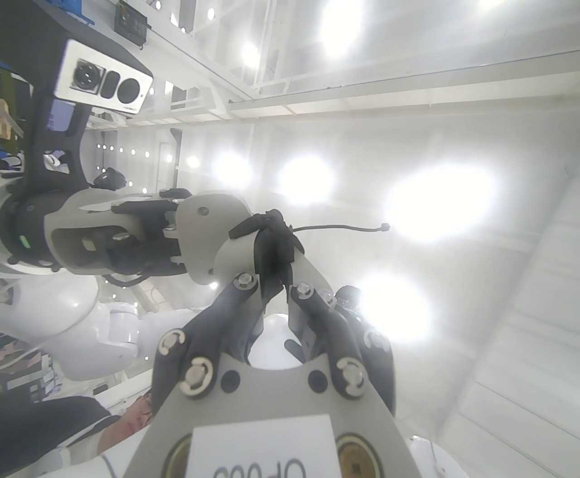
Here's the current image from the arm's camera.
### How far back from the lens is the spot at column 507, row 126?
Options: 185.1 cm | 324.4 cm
324.4 cm

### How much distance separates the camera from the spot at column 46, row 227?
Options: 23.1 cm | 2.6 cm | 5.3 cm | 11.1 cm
11.1 cm

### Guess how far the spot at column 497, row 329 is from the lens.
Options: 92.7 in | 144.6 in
144.6 in

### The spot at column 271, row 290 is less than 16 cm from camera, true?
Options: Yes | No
Yes

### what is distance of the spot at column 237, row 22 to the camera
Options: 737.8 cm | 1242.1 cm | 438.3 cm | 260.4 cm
438.3 cm

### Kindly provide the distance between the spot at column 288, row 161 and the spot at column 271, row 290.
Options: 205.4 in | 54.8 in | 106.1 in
205.4 in

